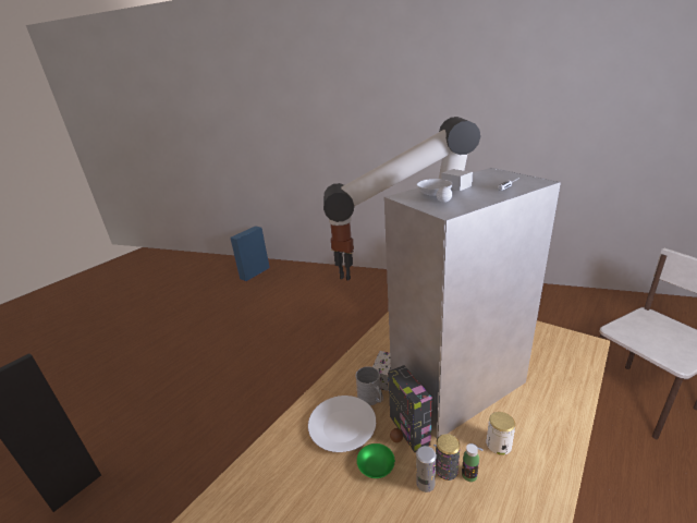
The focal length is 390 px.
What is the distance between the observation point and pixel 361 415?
1.34 m

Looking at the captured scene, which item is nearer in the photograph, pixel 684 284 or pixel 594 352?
pixel 594 352

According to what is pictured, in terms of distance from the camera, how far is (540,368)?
58.24 inches

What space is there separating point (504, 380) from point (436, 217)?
73.5 centimetres

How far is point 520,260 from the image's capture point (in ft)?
3.67

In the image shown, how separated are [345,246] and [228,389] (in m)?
1.73

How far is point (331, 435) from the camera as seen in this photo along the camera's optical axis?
4.215ft

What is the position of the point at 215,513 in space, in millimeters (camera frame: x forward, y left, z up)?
(1090, 375, -709)

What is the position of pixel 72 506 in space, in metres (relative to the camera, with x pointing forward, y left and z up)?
(1.980, 1.410, -1.248)

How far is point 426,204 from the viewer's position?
3.316 ft

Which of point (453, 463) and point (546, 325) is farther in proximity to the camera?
point (546, 325)

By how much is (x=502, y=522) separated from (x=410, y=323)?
22.15 inches

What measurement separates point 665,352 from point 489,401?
1.30 metres

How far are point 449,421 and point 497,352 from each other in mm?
267

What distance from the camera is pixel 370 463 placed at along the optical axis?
118.3cm

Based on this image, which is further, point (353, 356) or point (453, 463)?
point (353, 356)

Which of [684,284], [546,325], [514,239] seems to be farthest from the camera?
[684,284]

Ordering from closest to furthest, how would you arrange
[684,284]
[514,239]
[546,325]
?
[514,239] < [546,325] < [684,284]

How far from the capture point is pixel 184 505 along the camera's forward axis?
193.9cm

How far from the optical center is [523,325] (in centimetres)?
126.2

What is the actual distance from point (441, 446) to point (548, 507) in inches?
12.22

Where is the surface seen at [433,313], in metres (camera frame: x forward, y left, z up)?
(1.051, -0.232, -0.140)

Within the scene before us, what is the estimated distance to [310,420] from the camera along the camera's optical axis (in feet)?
4.34
